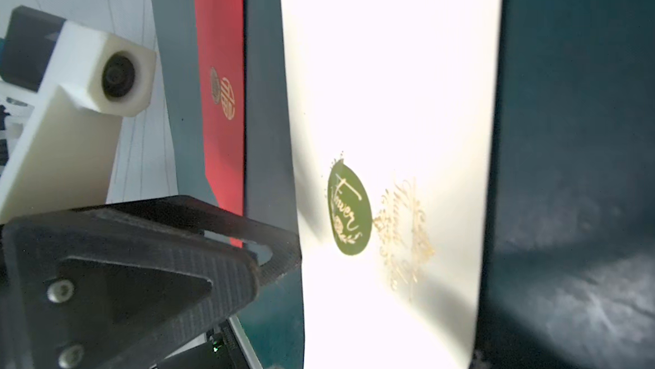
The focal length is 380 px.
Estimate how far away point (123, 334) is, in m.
0.125
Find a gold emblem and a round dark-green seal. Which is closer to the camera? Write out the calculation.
Gold emblem: at (408, 250), depth ≈ 11.1 cm
Round dark-green seal: at (348, 199), depth ≈ 13.5 cm
Compare the depths: 11.1 < 13.5
Closer: gold emblem
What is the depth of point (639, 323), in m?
0.062
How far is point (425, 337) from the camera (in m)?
0.111
